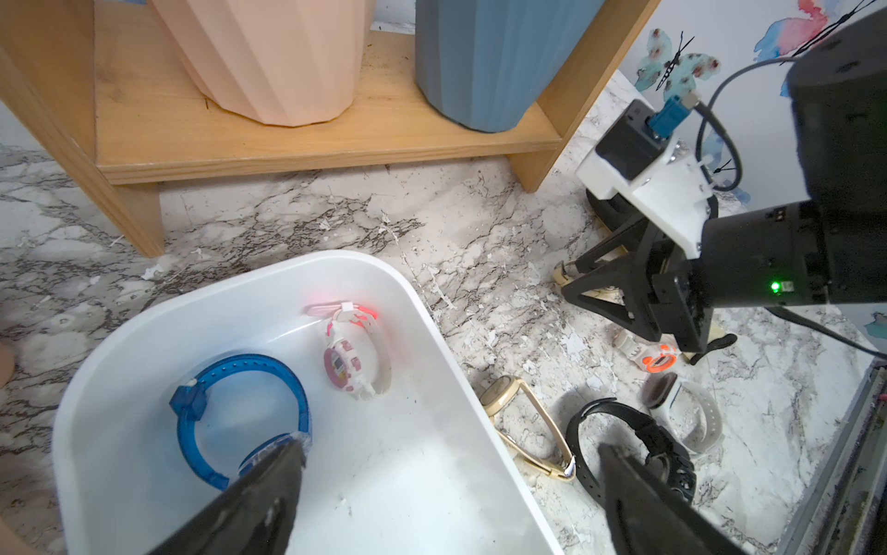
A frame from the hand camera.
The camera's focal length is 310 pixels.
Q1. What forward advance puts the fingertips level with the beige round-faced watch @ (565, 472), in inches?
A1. 3.2 in.

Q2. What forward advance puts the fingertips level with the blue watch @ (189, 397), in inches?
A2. 2.6 in.

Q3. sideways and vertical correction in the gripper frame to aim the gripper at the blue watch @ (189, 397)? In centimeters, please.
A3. 14.5 cm left, 4.4 cm down.

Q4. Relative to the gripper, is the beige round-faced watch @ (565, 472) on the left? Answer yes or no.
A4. No.

